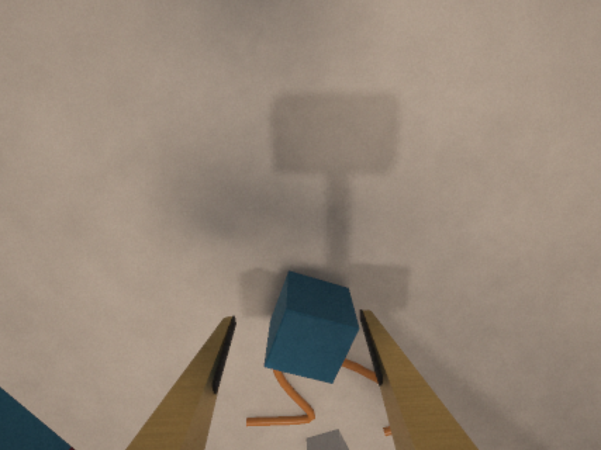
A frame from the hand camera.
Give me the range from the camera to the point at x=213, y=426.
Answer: approximately 28.5 centimetres
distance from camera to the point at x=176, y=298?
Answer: approximately 23.6 centimetres
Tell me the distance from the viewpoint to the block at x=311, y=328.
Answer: approximately 18.8 centimetres
